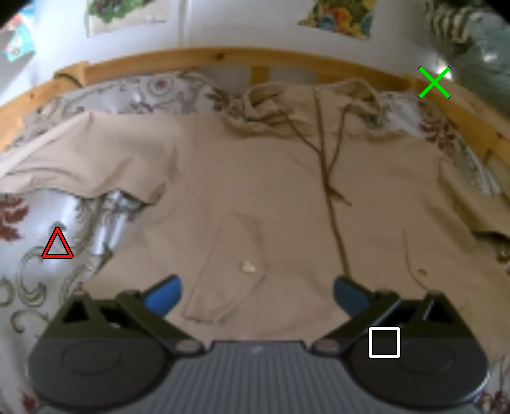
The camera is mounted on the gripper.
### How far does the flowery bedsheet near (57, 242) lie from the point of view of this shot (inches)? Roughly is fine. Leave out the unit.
9

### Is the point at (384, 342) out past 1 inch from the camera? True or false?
true

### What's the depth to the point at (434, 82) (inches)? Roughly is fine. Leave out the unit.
20

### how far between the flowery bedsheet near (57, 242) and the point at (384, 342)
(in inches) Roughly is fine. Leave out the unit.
13

